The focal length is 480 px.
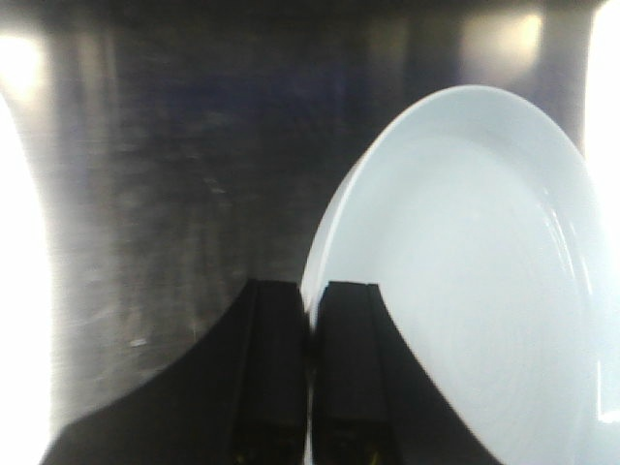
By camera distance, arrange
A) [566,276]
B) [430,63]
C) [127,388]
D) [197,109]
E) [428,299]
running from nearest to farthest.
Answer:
1. [428,299]
2. [566,276]
3. [127,388]
4. [197,109]
5. [430,63]

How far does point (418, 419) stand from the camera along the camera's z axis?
2.73 inches

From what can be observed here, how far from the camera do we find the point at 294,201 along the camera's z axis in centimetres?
29.9

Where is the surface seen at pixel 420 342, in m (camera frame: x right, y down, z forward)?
(0.043, 0.046, 0.168)

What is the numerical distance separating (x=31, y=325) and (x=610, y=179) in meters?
0.37

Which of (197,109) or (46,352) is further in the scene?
(197,109)

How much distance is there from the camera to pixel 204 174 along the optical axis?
0.980ft

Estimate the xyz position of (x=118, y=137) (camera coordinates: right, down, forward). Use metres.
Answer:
(-0.111, -0.045, 0.303)

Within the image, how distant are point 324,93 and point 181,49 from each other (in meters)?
0.10

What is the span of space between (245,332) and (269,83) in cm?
26.7

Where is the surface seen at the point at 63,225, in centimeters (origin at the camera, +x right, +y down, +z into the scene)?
(-13.3, 0.9, 27.7)

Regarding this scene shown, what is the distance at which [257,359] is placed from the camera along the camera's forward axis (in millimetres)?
83

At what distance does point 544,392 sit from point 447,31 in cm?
27.5

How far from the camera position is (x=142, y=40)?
0.34m

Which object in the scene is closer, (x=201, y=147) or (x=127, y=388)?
(x=127, y=388)

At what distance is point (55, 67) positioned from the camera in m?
0.32

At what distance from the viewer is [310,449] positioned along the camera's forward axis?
0.08 meters

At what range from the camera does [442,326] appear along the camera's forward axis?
0.564ft

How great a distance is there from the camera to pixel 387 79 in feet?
1.13

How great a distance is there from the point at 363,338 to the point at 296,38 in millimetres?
301

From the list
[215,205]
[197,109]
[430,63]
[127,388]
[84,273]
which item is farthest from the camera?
[430,63]

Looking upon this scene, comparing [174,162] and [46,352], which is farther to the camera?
[174,162]

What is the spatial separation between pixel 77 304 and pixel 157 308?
41 millimetres
